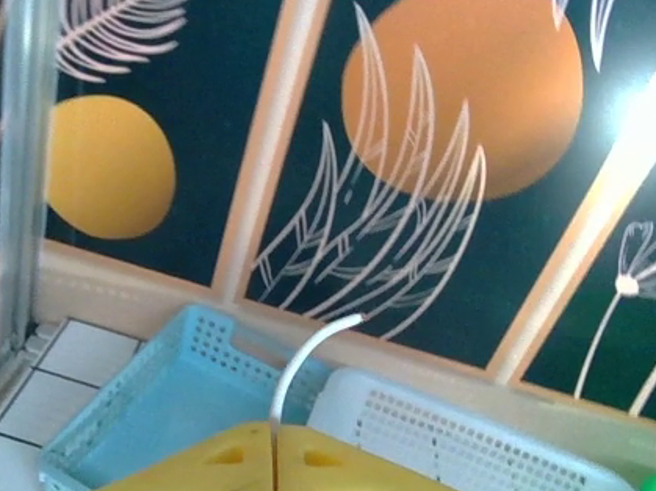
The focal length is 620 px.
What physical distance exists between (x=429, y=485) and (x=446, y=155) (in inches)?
23.52

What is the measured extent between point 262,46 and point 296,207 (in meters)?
0.179

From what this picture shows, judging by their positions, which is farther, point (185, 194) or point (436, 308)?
point (436, 308)

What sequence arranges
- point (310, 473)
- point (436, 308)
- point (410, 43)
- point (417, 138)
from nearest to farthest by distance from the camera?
1. point (310, 473)
2. point (410, 43)
3. point (417, 138)
4. point (436, 308)

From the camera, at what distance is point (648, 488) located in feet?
2.375

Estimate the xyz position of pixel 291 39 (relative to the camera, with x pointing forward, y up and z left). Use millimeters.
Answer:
(600, 201, 35)

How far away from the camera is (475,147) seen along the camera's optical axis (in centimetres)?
64.4

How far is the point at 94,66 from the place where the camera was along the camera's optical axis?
623 mm

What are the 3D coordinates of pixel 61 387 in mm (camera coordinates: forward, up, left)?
(693, -165, 309)

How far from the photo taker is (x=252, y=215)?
2.288 ft

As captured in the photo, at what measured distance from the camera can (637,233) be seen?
679 mm

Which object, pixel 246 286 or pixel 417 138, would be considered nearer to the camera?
pixel 417 138

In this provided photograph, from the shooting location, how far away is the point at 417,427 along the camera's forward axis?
2.373 ft

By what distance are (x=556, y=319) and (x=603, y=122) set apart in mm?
233

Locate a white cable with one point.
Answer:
(307,347)

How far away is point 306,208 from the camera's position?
0.689 m

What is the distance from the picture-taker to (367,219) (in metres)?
0.691

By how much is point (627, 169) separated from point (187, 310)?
50.4 centimetres
